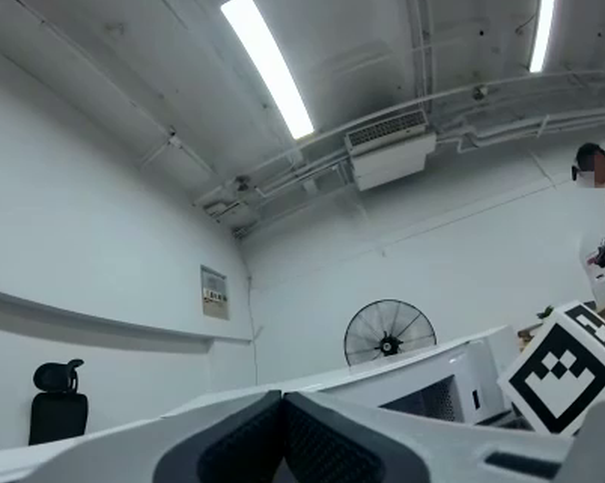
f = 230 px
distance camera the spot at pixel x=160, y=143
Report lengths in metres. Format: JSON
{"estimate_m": 1.91}
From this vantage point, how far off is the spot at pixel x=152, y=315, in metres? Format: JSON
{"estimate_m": 1.51}
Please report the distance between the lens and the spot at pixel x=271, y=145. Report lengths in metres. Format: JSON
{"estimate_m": 2.68}
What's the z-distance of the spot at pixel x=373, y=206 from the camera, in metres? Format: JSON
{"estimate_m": 3.07}
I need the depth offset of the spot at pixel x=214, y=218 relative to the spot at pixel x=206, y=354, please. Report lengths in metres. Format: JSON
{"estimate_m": 0.95}
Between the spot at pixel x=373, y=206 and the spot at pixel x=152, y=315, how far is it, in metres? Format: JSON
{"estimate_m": 2.86}
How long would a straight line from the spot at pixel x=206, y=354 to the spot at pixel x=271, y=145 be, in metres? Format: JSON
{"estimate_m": 2.52}
